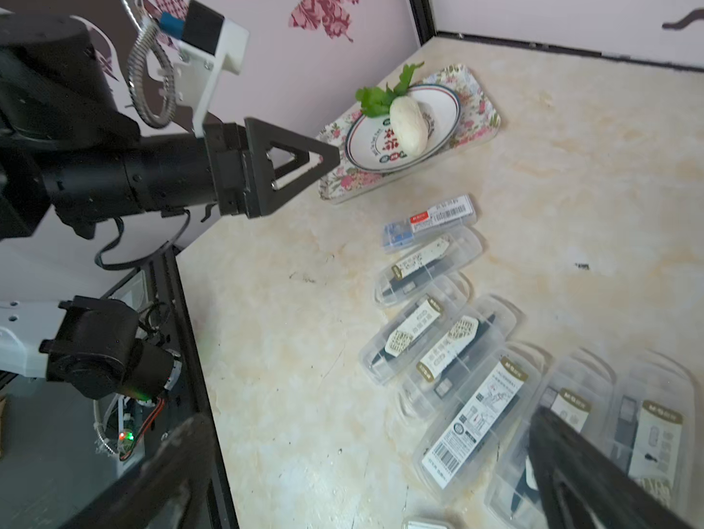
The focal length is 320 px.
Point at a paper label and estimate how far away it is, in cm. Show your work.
Position in the image: (447, 454)
Opposite edges: (431, 476), (515, 365)
Apparent size = sqrt((515 - 431)^2 + (476 - 365)^2) = 139 px
True size: about 11.0 cm
Distance = focal length * true size / apparent size = 320 * 11.0 / 139 = 25.3 cm
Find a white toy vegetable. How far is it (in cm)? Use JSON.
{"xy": [409, 125], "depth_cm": 47.7}
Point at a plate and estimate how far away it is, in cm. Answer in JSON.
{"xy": [373, 152], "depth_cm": 54.9}
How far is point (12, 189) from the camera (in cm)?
21.6
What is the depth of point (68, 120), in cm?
20.3
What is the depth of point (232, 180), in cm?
24.5
